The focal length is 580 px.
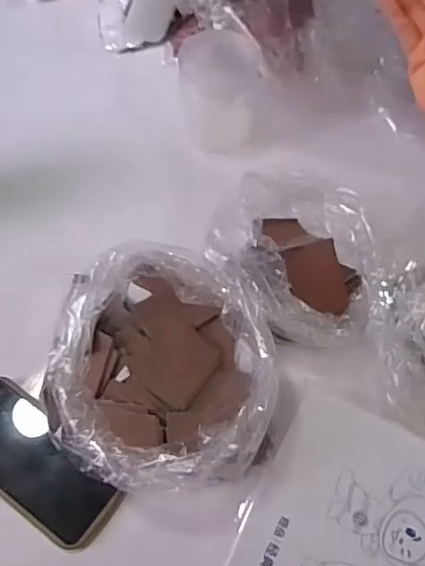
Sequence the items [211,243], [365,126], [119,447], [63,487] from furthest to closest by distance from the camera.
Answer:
[365,126] > [211,243] > [63,487] > [119,447]

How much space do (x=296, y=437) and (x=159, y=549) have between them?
0.500 feet

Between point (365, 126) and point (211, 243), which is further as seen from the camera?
point (365, 126)

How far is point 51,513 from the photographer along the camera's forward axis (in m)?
0.493

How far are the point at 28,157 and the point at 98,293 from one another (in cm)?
28.9

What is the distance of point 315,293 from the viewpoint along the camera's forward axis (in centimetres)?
54.6

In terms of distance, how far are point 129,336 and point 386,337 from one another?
0.233 metres

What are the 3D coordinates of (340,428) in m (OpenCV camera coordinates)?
(0.114, 0.130, 0.508)

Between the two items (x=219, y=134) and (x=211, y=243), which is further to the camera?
(x=219, y=134)

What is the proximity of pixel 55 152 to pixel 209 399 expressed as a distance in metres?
0.365

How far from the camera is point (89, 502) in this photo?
1.608 feet

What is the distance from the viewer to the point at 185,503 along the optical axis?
500mm

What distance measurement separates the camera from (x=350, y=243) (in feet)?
1.896

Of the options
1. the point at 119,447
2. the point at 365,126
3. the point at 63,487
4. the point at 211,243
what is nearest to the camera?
the point at 119,447

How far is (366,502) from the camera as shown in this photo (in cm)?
48.5

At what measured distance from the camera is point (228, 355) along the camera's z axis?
1.745ft

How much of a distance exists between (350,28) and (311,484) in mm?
571

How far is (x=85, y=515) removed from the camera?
1.598 feet

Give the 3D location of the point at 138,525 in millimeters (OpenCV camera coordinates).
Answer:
(-65, 213, 497)

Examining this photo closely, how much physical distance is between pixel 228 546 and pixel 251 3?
55.3 centimetres

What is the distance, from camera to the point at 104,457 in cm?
44.7

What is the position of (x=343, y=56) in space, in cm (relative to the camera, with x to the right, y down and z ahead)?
(17.2, -29.6, 77.0)

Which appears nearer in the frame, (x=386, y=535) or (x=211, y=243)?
(x=386, y=535)
